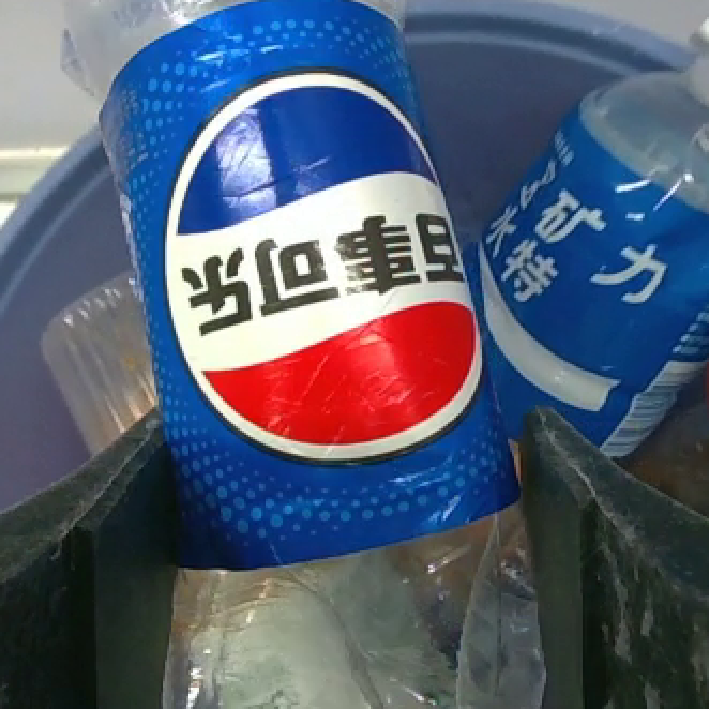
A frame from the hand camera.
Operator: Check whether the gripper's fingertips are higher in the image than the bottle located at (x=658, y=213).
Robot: no
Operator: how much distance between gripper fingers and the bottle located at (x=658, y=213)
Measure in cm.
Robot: 7.2
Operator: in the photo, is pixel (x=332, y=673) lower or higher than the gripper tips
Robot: lower
